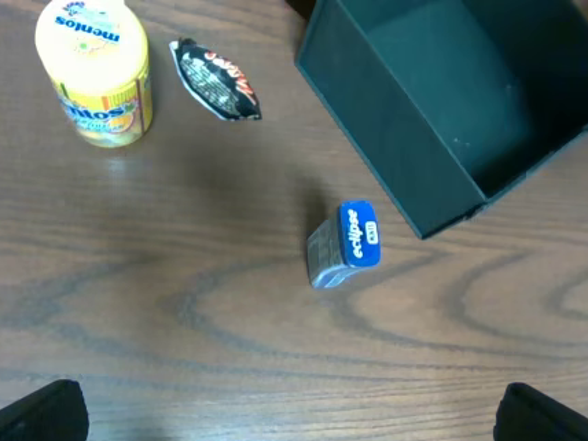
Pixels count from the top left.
If you cropped inward from the right edge of this photo, which would be cut off first, the black snack packet at (216, 81) or the lid at (89, 36)?

The black snack packet

If my eyes are on the black snack packet at (216, 81) and I'm where the camera is, should I glance left or right to spot the lid at (89, 36)?

Left

